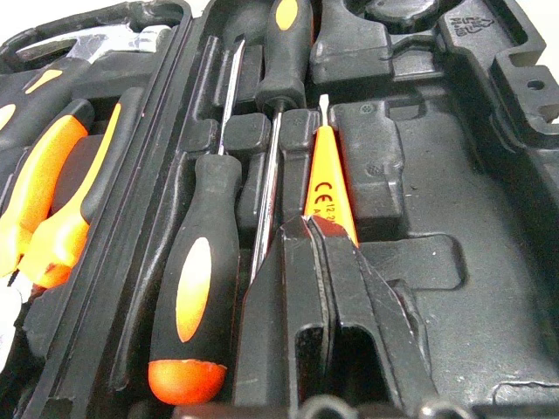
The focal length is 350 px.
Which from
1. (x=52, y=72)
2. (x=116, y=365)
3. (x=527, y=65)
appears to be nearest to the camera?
(x=116, y=365)

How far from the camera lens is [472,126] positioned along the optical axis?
0.425ft

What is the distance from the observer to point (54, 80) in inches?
7.08

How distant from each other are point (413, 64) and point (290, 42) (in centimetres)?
5.5

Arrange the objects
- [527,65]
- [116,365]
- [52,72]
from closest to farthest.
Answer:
[116,365] < [527,65] < [52,72]

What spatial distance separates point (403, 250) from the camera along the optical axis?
11.6 centimetres

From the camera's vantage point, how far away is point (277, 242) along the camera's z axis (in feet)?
0.266

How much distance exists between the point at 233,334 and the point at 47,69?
187mm

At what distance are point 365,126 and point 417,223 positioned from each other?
0.039m

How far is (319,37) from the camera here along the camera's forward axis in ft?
0.511

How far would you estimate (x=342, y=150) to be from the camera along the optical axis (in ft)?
0.401

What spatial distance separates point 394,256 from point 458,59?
0.083 m

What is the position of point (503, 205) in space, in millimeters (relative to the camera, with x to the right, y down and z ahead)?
(75, -1, 114)

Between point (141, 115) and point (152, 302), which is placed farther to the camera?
point (141, 115)

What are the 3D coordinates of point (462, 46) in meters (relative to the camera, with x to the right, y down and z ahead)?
(0.072, -0.064, 0.133)

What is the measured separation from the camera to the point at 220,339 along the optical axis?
0.313 ft

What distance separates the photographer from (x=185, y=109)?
0.145 m

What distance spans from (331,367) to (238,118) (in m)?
0.105

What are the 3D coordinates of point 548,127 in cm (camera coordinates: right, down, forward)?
(8.1, -2.5, 10.2)

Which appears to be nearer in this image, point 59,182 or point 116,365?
point 116,365

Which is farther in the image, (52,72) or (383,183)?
(52,72)

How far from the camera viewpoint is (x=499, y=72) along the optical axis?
0.118 metres

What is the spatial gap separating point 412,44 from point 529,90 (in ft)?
0.195
